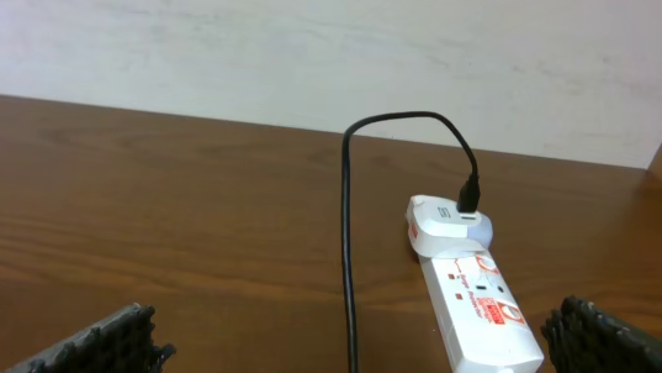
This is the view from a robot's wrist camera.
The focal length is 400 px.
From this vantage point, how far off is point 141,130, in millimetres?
553mm
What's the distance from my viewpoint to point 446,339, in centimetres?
29cm
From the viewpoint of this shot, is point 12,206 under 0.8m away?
yes
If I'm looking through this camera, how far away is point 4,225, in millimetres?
361mm
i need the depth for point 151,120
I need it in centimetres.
58cm
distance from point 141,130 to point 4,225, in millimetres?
224mm
